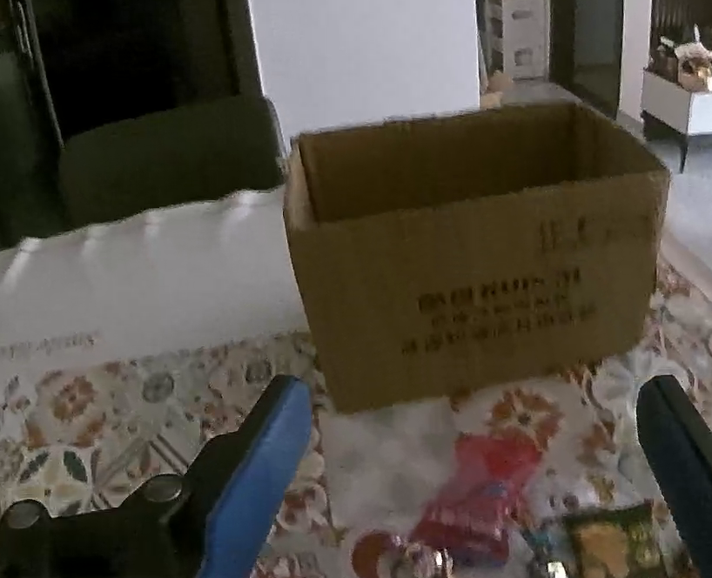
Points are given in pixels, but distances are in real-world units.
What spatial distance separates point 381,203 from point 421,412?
17.0cm

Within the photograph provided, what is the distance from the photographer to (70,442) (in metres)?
0.384

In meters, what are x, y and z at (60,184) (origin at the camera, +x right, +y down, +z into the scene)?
(-0.459, -0.143, 0.718)

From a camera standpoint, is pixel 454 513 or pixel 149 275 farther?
pixel 149 275

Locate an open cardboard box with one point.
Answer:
[480, 261]

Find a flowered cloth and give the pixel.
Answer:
(2, 461)

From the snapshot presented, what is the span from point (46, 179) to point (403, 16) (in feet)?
3.999

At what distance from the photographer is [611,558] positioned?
0.773 feet

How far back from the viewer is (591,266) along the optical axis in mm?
305

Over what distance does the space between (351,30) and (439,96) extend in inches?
12.33

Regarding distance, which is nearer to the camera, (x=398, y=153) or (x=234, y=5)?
(x=398, y=153)

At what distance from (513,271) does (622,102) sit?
2.682m

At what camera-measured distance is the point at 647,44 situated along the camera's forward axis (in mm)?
2053

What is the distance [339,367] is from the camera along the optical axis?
1.126 feet

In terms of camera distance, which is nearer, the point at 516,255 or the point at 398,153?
the point at 516,255

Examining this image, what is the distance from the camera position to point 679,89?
6.006 ft

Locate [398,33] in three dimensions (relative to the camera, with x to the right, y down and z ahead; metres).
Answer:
(0.089, -0.664, 1.287)

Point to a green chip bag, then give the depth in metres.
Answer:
(624, 574), 0.226 metres

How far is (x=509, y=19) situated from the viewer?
309.4 centimetres

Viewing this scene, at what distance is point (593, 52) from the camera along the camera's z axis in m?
2.752

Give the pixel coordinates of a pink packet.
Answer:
(480, 487)
